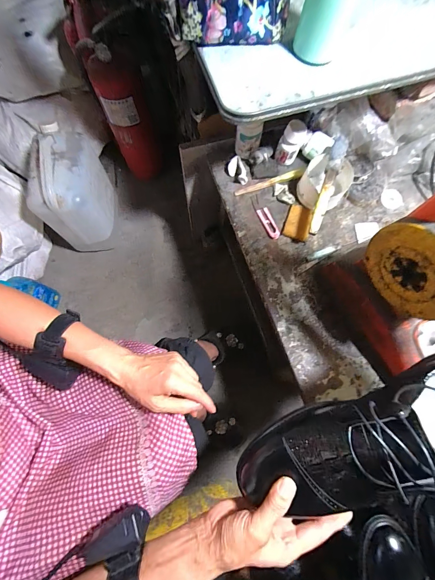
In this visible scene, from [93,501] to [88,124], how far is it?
3.384 ft

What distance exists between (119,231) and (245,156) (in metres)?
0.546

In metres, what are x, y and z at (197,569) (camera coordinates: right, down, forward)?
(-0.020, 0.277, 0.269)

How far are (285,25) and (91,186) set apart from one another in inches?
22.54

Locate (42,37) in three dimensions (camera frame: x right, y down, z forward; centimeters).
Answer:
(-49.1, -70.8, 76.0)

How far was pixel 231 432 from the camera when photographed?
2.580 ft

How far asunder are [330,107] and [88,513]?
75.4 centimetres

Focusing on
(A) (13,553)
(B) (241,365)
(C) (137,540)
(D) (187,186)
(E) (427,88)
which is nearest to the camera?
(C) (137,540)

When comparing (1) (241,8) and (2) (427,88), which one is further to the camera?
(2) (427,88)

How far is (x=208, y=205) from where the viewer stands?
76.5cm

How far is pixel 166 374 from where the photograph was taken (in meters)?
0.335

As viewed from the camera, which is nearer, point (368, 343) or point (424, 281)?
point (424, 281)

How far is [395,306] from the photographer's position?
0.392 m

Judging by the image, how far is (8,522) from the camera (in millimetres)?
337

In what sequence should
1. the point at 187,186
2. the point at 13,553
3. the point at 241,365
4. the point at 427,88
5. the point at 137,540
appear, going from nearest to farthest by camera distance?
1. the point at 137,540
2. the point at 13,553
3. the point at 427,88
4. the point at 187,186
5. the point at 241,365

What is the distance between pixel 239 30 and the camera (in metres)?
0.376

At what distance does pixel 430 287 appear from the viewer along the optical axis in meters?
0.327

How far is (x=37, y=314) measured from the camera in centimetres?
35.1

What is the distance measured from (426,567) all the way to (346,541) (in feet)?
0.753

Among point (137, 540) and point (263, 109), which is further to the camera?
point (263, 109)

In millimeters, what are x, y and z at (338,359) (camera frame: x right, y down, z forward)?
(214, 123, 477)

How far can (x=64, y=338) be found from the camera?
34.9 cm

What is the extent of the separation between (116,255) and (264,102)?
711 millimetres
